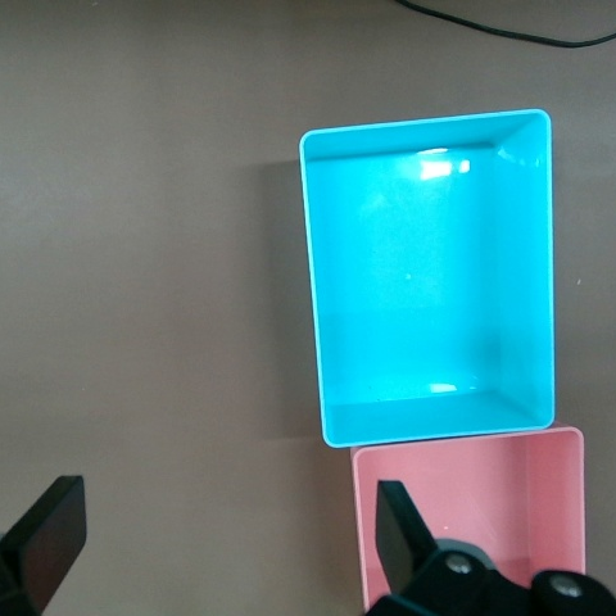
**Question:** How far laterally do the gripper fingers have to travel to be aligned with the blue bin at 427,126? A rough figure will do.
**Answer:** 17 cm to the right

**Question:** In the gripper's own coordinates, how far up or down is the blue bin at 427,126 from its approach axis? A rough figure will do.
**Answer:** 20 cm up

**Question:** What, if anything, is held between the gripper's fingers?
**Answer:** nothing

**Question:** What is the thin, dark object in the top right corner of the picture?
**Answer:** a black cable

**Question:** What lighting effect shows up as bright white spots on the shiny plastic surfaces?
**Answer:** reflections of light (glare)

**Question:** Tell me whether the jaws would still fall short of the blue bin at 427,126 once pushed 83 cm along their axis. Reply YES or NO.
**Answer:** NO

